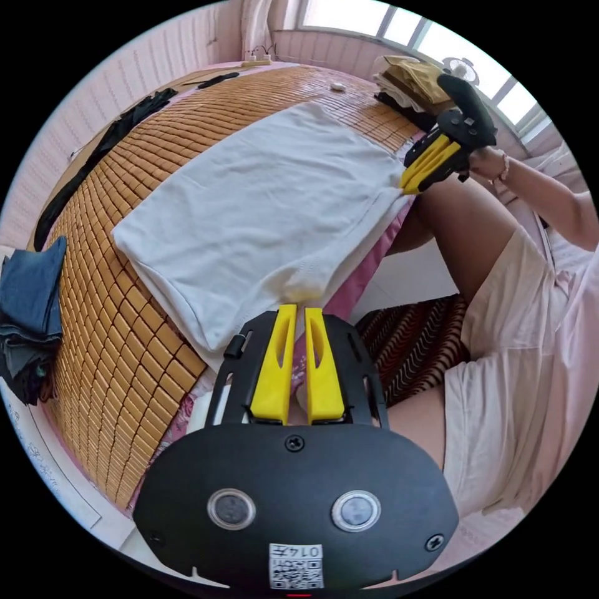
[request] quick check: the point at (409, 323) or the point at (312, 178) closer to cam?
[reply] point at (312, 178)
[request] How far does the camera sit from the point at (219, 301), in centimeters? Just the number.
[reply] 21.4
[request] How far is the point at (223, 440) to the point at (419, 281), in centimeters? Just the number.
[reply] 126.4
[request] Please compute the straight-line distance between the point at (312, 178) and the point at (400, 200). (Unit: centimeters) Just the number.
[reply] 18.6
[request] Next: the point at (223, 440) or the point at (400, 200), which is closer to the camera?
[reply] point at (223, 440)
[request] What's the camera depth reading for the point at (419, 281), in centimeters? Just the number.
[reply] 99.9
